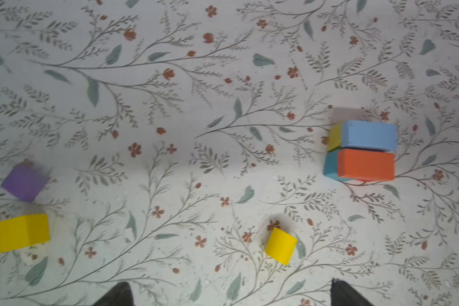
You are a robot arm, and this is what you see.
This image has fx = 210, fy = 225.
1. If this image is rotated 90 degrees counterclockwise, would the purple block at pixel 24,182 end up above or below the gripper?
below
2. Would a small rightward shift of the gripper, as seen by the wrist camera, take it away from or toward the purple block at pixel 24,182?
away from
